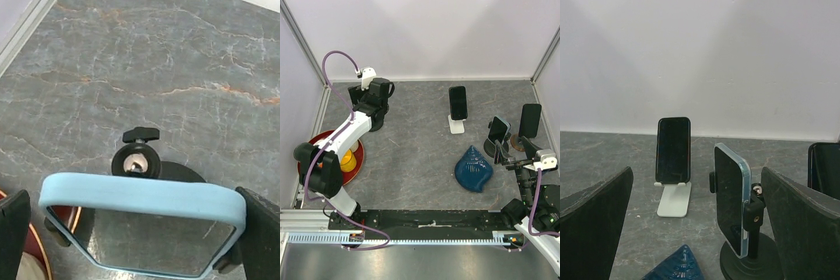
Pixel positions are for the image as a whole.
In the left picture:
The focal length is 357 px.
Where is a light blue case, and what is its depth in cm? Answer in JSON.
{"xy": [143, 199], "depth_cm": 11.8}
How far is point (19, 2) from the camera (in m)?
0.506
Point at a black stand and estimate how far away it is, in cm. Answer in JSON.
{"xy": [136, 160], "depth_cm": 19.5}
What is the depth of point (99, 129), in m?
0.394
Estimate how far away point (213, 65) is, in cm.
39.9
